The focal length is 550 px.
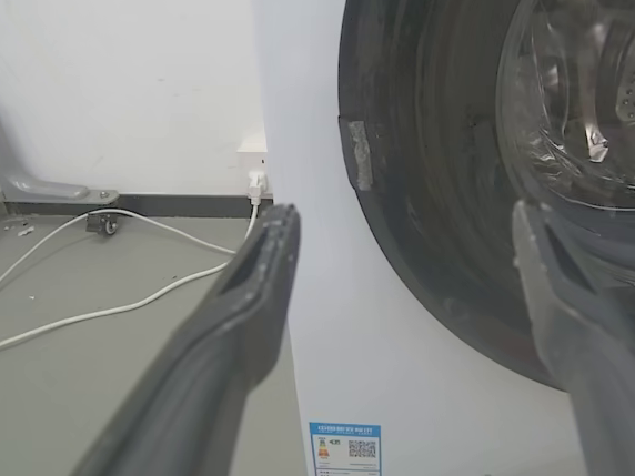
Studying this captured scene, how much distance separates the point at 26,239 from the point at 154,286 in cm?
35.7

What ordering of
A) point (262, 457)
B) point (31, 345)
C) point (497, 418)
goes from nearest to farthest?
point (497, 418) → point (262, 457) → point (31, 345)

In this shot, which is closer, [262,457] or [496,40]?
[496,40]

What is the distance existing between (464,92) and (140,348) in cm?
74.2

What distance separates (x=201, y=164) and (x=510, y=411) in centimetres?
83.1

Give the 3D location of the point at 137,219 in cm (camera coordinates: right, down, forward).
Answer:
(-37.7, -4.4, 125.0)

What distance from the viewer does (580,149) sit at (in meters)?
0.381

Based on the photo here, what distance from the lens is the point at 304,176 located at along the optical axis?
0.399 metres

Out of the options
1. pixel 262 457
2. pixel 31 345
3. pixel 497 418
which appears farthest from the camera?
pixel 31 345

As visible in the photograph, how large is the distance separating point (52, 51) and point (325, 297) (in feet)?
2.812

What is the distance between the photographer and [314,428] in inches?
22.03

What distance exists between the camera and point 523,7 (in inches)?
11.65

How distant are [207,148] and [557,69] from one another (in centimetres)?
87.8

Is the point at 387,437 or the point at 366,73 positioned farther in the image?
the point at 387,437

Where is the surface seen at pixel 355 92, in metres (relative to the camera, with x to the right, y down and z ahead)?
(0.022, -0.086, 0.317)

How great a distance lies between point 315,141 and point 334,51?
6.6 centimetres

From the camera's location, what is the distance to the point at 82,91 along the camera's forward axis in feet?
3.587

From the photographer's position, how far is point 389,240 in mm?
373

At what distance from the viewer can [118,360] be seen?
2.972 feet

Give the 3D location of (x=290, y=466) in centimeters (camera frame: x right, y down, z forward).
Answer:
(-3.0, 27.3, 69.7)

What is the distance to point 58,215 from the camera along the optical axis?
4.211 feet

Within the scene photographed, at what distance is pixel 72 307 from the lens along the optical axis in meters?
1.024

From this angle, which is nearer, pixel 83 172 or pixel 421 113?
pixel 421 113
